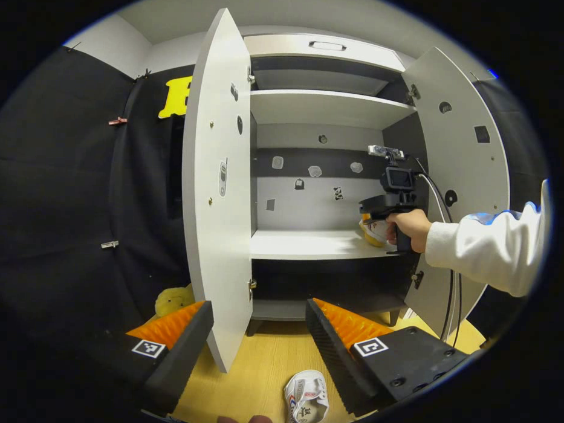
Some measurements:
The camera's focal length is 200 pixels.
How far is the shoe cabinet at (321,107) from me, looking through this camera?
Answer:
Depth: 48.5 centimeters.
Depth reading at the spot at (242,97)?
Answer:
The camera is 31.8 centimeters from the spot at (242,97).
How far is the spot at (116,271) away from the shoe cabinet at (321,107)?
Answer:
I get 115.7 centimeters.
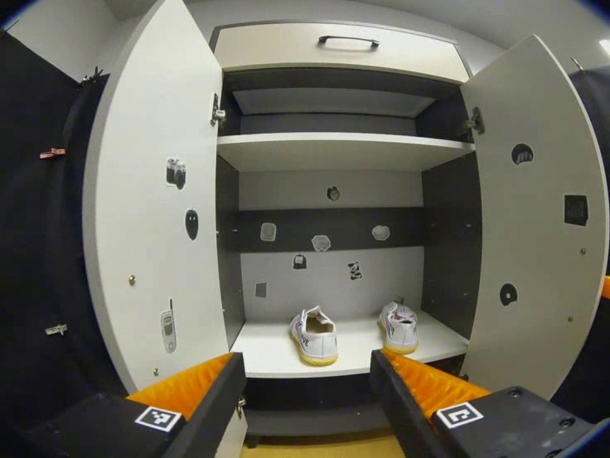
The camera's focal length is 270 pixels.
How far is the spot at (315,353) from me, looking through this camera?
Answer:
Depth: 42.7 centimeters.
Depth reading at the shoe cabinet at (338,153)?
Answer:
The camera is 51.2 centimeters from the shoe cabinet at (338,153).
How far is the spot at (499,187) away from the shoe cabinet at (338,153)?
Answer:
I get 31.8 centimeters.
